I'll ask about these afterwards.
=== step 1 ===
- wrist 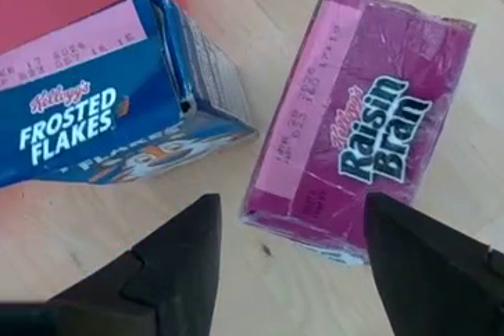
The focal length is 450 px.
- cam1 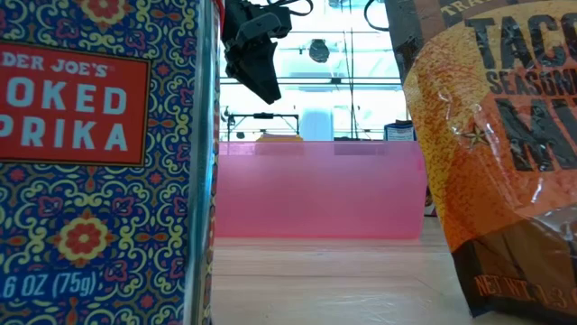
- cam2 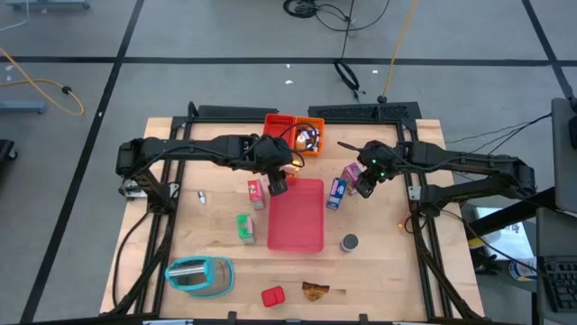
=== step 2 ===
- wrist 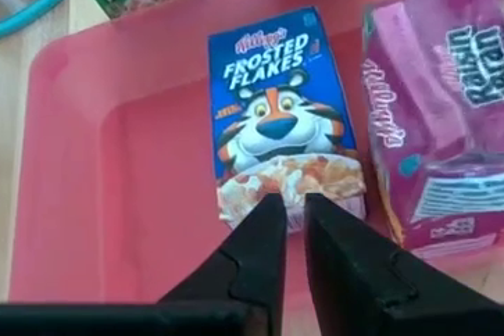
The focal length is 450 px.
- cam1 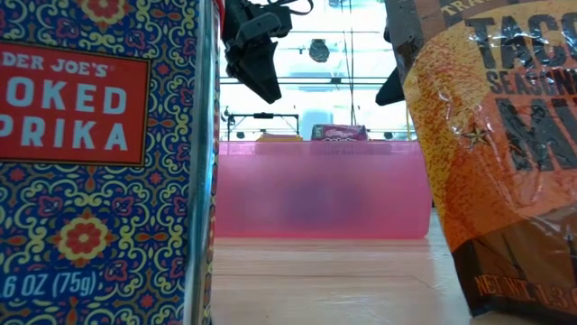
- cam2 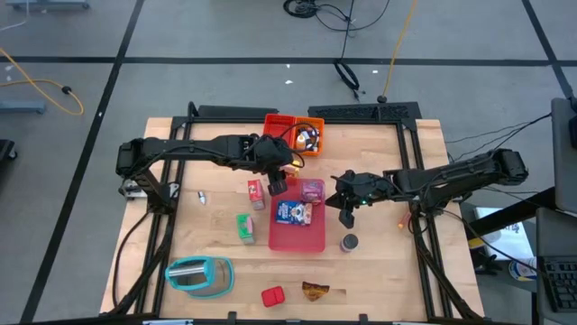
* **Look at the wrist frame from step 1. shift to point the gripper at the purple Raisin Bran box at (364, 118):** right by 2.1 centimetres, up by 1.8 centimetres
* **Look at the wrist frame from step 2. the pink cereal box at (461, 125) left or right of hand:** right
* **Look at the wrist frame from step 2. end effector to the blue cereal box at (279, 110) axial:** 13.3 centimetres
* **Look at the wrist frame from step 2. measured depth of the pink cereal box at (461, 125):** 13.0 centimetres
